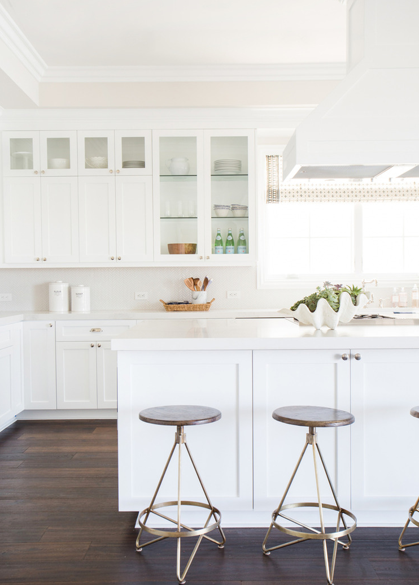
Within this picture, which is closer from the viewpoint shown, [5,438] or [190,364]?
[190,364]

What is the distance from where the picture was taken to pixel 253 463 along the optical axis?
7.68 feet

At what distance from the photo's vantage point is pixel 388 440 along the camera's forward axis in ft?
7.70

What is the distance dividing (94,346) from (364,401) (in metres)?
2.47

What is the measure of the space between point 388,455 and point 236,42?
3019mm

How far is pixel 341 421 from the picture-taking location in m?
1.96

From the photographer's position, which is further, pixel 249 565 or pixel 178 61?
pixel 178 61

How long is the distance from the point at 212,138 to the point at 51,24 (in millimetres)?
1522

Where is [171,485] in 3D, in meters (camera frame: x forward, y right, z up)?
(2.34, -0.17, -0.87)

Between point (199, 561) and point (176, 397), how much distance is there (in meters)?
0.67

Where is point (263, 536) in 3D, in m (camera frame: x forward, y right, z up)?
(2.31, 0.24, -1.08)

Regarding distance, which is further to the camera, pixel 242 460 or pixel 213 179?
pixel 213 179

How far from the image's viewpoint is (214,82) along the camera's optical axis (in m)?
4.34

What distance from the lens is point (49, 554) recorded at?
2.15 m

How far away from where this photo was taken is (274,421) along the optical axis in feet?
7.70

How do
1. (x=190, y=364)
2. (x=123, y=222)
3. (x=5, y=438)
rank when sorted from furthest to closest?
(x=123, y=222) > (x=5, y=438) > (x=190, y=364)

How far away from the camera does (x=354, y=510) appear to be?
7.69ft

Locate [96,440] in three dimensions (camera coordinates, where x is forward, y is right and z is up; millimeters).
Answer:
(3710, -808, -1052)

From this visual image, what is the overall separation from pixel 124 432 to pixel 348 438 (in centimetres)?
101

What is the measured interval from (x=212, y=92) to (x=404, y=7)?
1.96 metres

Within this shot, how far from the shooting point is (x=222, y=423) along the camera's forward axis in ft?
7.73

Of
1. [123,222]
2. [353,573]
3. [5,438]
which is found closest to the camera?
[353,573]

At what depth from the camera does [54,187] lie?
441cm
